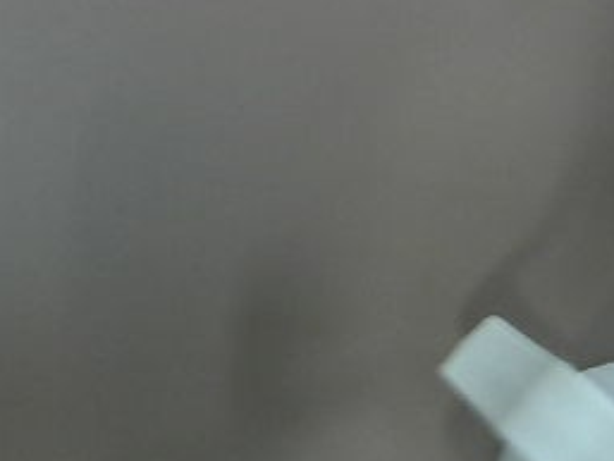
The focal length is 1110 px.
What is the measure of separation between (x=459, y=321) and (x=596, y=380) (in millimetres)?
39

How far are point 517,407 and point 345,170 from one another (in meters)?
0.07

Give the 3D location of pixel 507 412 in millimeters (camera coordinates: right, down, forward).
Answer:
(51, 46, 283)

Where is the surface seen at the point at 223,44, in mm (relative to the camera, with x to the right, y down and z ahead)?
(-22, -48, 283)

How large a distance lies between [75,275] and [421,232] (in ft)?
0.30

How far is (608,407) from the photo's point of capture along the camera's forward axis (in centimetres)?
25.1

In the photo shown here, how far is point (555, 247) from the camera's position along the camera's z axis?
11.72 inches

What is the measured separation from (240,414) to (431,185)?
0.08m

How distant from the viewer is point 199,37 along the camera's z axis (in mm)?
282

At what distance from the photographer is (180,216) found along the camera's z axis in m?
0.29

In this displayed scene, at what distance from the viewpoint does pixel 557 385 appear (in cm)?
26.2

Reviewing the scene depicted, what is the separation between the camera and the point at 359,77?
287 mm

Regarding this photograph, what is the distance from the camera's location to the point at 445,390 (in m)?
0.30

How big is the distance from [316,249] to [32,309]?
0.07m

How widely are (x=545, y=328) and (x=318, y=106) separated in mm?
86

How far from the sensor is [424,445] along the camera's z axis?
0.30 meters

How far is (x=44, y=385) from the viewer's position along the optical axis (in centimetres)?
28.9

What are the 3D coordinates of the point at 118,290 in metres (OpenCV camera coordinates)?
(-0.049, 0.015, 0.288)
